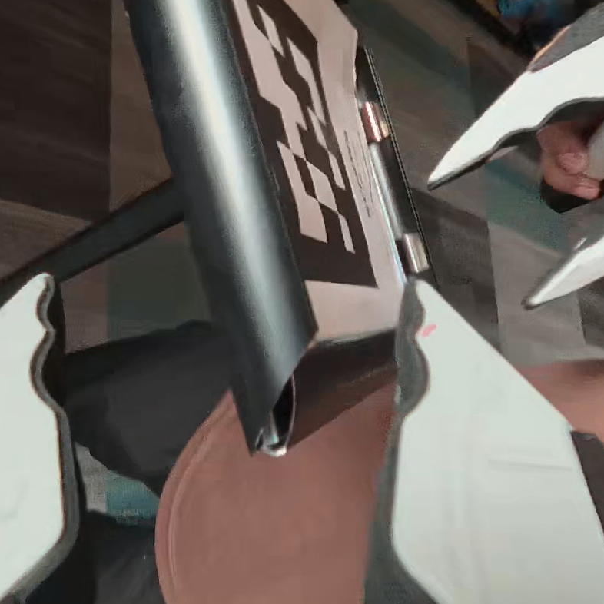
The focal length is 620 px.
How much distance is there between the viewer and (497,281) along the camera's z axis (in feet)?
9.098

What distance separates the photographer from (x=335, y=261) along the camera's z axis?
0.828 feet

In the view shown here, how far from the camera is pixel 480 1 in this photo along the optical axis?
304.4cm

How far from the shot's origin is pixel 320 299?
0.217 meters

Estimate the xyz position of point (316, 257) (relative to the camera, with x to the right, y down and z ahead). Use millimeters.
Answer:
(3, -16, 231)

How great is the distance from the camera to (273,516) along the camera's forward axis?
1.313 feet

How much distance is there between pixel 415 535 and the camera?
7.4 centimetres

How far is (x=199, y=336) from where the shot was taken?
0.674 metres

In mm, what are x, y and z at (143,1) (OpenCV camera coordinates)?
(-39, -71, 148)

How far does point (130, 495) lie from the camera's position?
1253 mm

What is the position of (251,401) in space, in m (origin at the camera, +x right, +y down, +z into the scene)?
(-0.013, 0.024, 0.149)

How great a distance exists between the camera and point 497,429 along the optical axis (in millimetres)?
92
